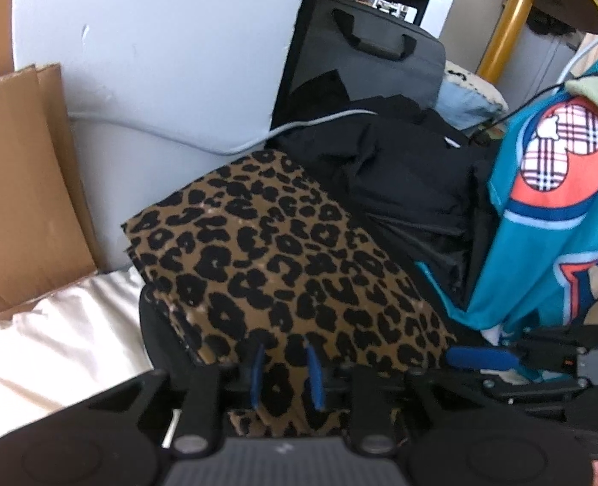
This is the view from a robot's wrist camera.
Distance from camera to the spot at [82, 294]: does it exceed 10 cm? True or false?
true
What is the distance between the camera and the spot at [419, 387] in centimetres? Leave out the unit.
8.0
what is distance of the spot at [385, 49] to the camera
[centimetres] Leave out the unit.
45.4
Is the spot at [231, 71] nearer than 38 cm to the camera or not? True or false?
true
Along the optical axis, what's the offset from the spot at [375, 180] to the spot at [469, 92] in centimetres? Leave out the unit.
22.9
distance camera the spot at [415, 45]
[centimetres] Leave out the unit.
47.3
